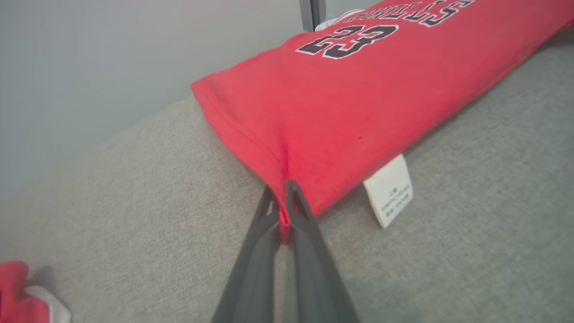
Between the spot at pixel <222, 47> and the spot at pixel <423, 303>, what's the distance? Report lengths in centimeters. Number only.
54.7
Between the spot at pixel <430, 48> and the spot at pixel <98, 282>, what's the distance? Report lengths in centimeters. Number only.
29.2
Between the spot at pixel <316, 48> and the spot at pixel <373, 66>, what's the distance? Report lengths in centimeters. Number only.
7.8
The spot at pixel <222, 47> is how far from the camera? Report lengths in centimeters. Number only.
48.0
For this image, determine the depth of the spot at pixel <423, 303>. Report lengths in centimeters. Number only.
10.0
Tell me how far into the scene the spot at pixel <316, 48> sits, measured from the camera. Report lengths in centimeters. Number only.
22.5
